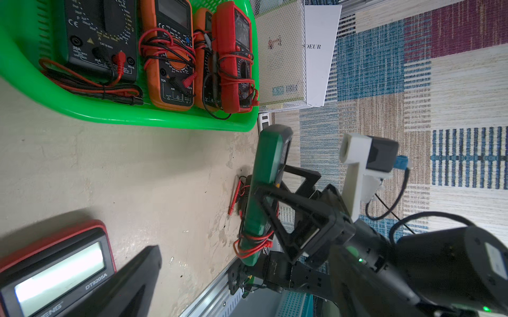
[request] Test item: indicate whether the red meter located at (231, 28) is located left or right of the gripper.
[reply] Left.
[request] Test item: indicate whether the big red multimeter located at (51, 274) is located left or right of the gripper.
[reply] Left.
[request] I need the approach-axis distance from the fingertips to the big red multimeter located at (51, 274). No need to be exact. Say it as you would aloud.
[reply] Four centimetres.
